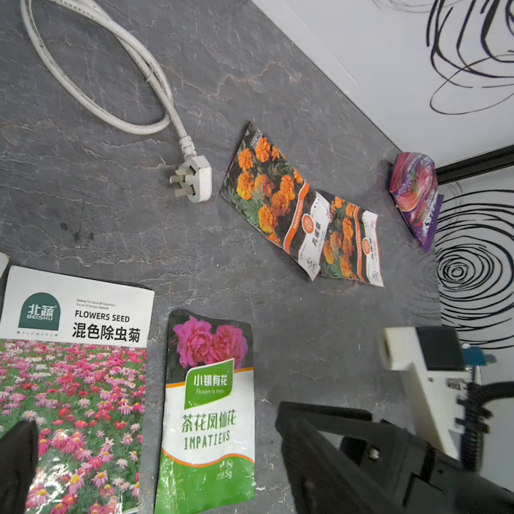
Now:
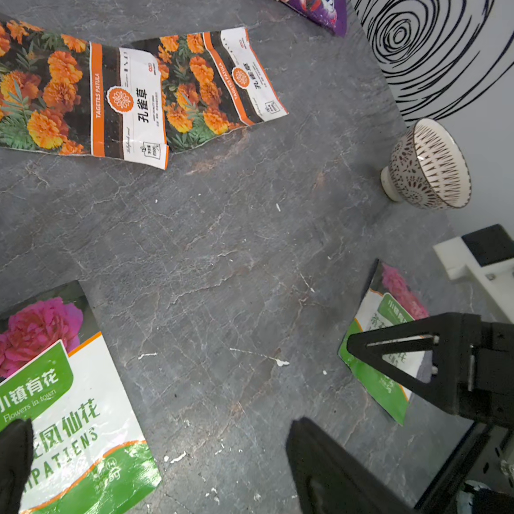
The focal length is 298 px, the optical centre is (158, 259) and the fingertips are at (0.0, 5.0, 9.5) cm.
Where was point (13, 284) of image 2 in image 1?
[221, 305]
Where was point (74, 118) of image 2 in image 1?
[282, 220]
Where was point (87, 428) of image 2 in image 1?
[226, 429]
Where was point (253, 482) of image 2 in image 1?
out of view
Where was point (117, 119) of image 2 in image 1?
[302, 235]
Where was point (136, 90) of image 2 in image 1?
[316, 222]
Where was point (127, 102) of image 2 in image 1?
[310, 227]
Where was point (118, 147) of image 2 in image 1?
[296, 252]
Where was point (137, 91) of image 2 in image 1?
[316, 223]
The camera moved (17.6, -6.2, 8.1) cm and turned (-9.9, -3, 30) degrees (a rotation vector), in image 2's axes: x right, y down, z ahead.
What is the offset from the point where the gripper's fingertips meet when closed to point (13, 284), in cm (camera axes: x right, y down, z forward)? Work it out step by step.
Match in image 1: (221, 305)
Lens distortion: small
Corrected for the turn = (221, 305) rotated by (9.9, 3, -30) degrees = (238, 214)
Disparity in x = 238 - 13 = 225 px
Pixels from centre = 238 - 158 = 80 px
Depth = (focal length * move right - pixels from centre * move ahead) / disparity = (298 * 17.6 - 80 * 8.1) / 225 = (5244.8 - 648) / 225 = 4596.8 / 225 = 20.4 cm
Right of the camera = (x - centre x) * depth / focal length = (13 - 158) * 20.4 / 298 = -9.9 cm
Down from the camera = (y - centre y) * depth / focal length = (284 - 259) * 20.4 / 298 = 1.7 cm
Offset = (right, down, depth) - fingertips = (-9.9, 1.7, 20.4) - (0.0, 5.0, 9.5) = (-9.9, -3.3, 10.9) cm
If I closed now, would that point be between the fingertips? no
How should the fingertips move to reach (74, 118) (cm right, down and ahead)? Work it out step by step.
Match in image 1: (282, 220)
Lens distortion: small
Corrected for the turn = (282, 220) rotated by (9.9, 3, -30) degrees = (255, 100)
Disparity in x = 255 - 74 = 181 px
Pixels from centre = 255 - 158 = 97 px
Depth = (focal length * move right - pixels from centre * move ahead) / disparity = (298 * 17.6 - 97 * 8.1) / 181 = (5244.8 - 785.7) / 181 = 4459.1 / 181 = 24.6 cm
Right of the camera ~ -7.0 cm
Down from the camera ~ -11.0 cm
Offset = (right, down, depth) - fingertips = (-7.0, -11.0, 24.6) - (0.0, 5.0, 9.5) = (-7.0, -16.0, 15.1) cm
If I closed now, would that point be between the fingertips? no
